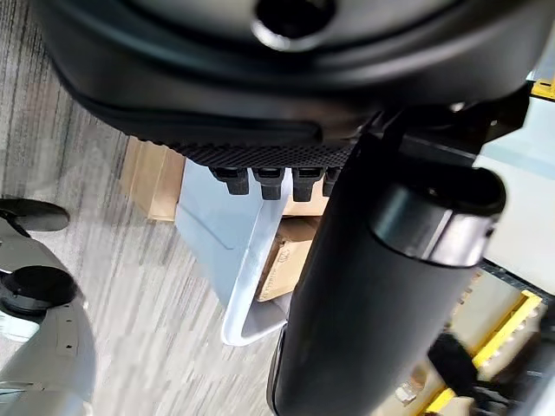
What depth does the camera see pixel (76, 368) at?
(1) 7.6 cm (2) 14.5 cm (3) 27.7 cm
3
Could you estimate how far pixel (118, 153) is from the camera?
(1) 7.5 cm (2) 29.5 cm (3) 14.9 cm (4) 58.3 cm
4
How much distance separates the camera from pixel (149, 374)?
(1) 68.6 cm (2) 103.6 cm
2
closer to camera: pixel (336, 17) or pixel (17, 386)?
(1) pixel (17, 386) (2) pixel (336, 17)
2
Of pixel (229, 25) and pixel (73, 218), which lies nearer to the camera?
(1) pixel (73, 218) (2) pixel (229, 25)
2
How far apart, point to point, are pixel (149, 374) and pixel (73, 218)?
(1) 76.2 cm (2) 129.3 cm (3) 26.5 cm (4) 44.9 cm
1
